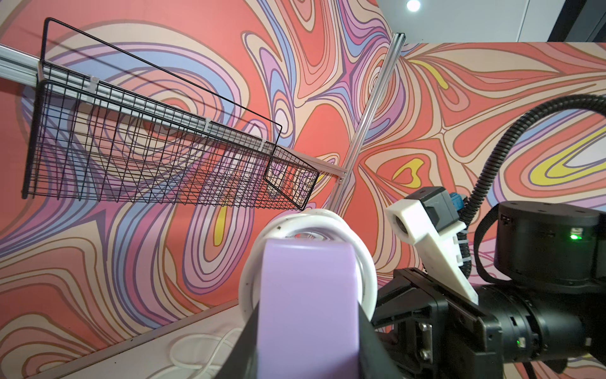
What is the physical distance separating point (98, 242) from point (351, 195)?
732 mm

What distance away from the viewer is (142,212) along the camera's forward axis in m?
0.404

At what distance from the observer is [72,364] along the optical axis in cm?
38.7

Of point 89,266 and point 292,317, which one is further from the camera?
point 89,266

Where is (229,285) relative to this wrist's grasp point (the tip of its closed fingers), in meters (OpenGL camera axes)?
(-0.224, -0.227, -0.541)

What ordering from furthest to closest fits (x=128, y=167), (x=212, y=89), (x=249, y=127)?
(x=249, y=127)
(x=212, y=89)
(x=128, y=167)

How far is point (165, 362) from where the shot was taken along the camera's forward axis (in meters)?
0.432

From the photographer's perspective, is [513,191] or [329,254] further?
[513,191]

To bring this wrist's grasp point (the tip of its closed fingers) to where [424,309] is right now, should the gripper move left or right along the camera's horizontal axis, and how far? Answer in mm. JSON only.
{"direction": "right", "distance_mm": 96}

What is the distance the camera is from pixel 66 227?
33.0 centimetres

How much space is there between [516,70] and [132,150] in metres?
0.926

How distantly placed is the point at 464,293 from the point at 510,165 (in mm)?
599

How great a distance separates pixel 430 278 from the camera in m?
0.195

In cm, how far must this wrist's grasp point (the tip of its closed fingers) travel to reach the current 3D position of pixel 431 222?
12.7

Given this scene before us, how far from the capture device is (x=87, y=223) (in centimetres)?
34.7

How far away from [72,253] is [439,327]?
51.7cm

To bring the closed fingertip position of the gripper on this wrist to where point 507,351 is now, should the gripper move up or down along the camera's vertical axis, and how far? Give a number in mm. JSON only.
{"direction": "down", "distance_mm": 61}

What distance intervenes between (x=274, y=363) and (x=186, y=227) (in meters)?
0.484

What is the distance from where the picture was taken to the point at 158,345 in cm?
45.4

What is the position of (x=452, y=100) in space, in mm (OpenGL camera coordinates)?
(464, 252, -660)

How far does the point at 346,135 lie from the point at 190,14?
57.3 centimetres

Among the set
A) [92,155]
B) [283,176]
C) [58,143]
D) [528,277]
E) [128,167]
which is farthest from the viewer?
[283,176]

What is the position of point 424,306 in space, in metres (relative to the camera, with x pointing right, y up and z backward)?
(0.094, -0.088, -0.166)

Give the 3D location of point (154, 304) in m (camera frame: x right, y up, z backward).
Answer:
(-0.342, -0.254, -0.485)

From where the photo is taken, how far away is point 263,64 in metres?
0.476

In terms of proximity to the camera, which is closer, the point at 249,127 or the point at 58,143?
the point at 58,143

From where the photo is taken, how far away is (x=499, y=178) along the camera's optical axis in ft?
1.894
